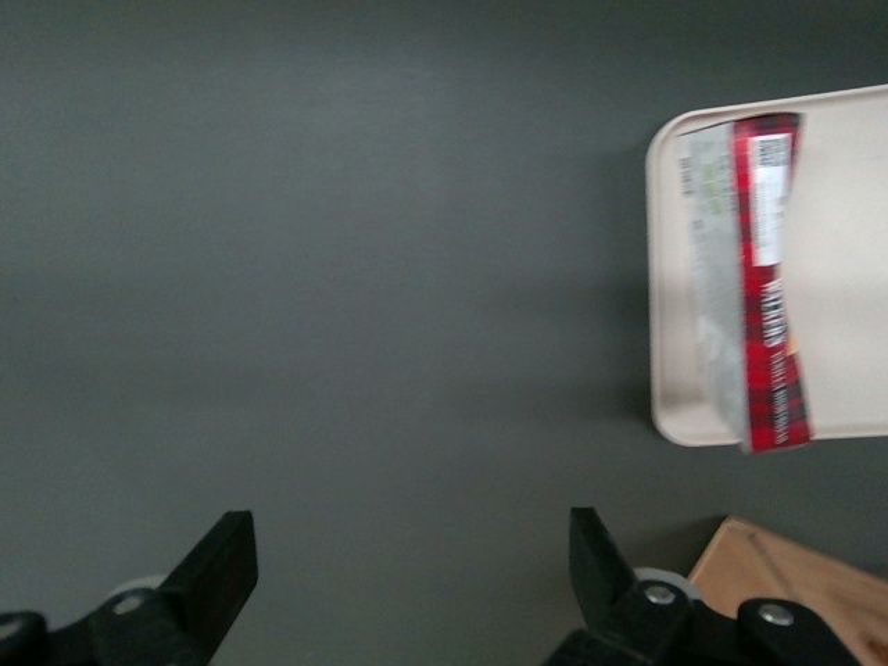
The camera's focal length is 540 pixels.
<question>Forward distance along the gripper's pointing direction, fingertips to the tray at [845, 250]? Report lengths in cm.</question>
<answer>25.8 centimeters</answer>
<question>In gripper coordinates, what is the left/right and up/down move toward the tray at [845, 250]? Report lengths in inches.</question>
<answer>Right 12.5 inches, up 3.1 inches</answer>
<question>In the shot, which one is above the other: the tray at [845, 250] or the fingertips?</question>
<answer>The tray at [845, 250]</answer>
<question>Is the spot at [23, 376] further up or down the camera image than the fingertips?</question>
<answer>Up</answer>
